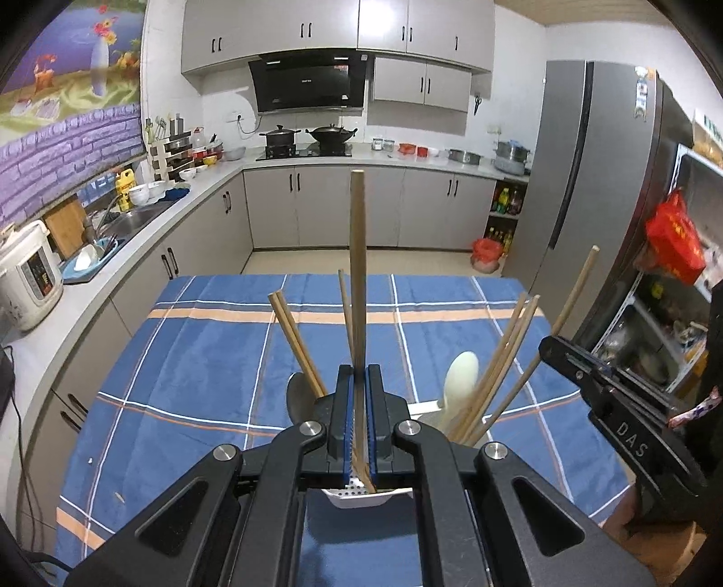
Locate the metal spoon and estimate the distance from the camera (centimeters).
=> <298, 397>, 19.7 centimeters
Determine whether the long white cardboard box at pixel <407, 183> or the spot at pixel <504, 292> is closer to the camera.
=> long white cardboard box not visible
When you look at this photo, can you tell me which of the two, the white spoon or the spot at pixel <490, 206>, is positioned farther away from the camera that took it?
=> the spot at pixel <490, 206>
